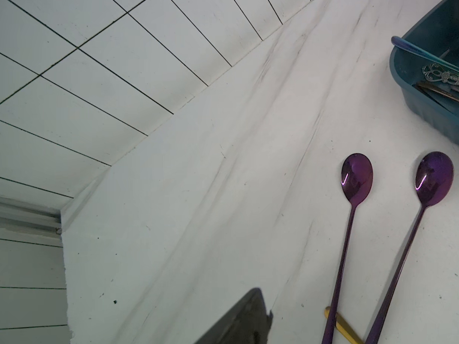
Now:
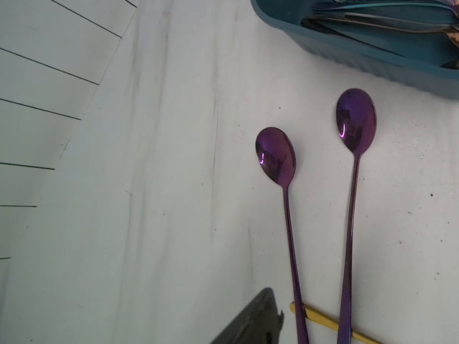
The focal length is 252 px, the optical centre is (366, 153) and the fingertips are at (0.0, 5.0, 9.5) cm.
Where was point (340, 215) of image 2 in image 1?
[393, 249]
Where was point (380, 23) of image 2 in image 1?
out of view
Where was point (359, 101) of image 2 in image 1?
[443, 164]
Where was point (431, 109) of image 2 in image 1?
out of view
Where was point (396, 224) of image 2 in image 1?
[442, 279]
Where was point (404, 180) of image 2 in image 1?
out of view
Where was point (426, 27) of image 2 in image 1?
out of view
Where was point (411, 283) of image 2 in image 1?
[441, 338]
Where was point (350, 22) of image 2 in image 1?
[452, 98]
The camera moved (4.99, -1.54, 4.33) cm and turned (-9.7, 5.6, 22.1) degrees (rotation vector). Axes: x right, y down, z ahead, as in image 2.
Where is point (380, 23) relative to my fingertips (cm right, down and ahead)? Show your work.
Match in image 1: out of view, so can't triangulate
Depth ≈ 23.9 cm
Right of the camera ≈ 1.3 cm
Down from the camera ≈ -11.5 cm
Offset = (right, down, depth) - fingertips = (1.3, -11.5, 23.9) - (0.0, 5.0, 9.5) = (1.3, -16.5, 14.4) cm
Between the fingers? no
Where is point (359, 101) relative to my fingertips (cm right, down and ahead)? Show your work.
Match in image 1: (443, 164)
Lens distortion: small
Corrected for the turn = (443, 164) rotated by (9.7, -5.6, -22.1) degrees = (409, 97)
Disparity in x = 409 - 359 = 50 px
Pixels from centre = 409 - 366 = 43 px
Depth = (focal length · move right - pixels from centre · move ahead) / disparity = (252 · 4.99 - 43 · 4.33) / 50 = (1257.48 - 186.19) / 50 = 1071.29 / 50 = 21.4 cm
Right of the camera ≈ -0.6 cm
Down from the camera ≈ -4.1 cm
Offset = (right, down, depth) - fingertips = (-0.6, -4.1, 21.4) - (0.0, 5.0, 9.5) = (-0.6, -9.1, 11.9) cm
Between the fingers? no
